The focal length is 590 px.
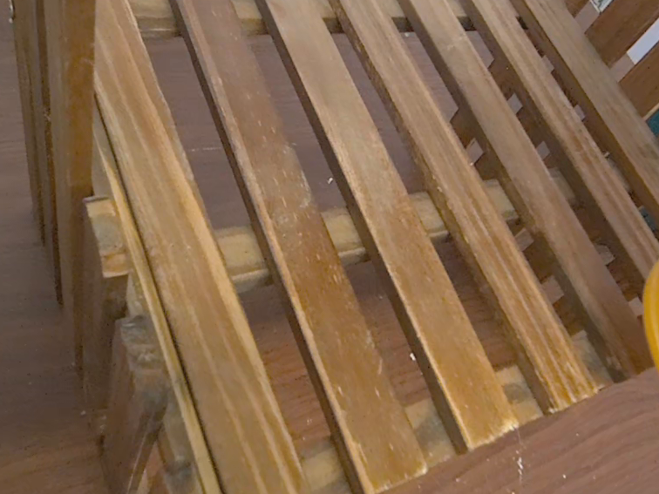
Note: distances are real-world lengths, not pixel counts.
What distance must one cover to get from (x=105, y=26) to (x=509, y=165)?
176mm

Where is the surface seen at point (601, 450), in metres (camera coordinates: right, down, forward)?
(0.194, 0.137, 0.427)

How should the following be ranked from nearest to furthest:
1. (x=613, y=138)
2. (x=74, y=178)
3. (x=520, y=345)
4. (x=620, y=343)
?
(x=74, y=178)
(x=520, y=345)
(x=620, y=343)
(x=613, y=138)

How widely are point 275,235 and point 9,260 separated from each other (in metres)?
0.20

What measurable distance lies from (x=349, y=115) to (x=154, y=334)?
11.7cm

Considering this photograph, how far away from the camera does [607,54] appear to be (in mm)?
339

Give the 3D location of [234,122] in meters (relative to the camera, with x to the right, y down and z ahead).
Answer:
(-0.036, -0.042, 0.215)

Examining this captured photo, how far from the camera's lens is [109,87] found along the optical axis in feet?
0.67

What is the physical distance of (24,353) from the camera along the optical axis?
0.994ft

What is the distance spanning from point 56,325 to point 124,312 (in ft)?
0.53

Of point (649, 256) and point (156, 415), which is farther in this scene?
point (649, 256)

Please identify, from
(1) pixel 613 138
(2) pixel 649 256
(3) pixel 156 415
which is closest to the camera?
(3) pixel 156 415

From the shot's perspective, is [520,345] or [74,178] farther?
[520,345]

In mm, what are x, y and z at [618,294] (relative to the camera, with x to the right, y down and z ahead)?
(121, 19, 250)

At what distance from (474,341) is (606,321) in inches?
2.80

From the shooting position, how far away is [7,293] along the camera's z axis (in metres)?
0.31

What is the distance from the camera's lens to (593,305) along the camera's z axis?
242mm

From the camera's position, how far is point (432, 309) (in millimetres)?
203

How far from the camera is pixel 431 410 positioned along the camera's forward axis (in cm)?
19.9

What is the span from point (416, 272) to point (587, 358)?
8.1cm

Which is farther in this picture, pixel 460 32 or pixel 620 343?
pixel 460 32

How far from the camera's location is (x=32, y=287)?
1.051ft

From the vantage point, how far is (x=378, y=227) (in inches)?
8.32
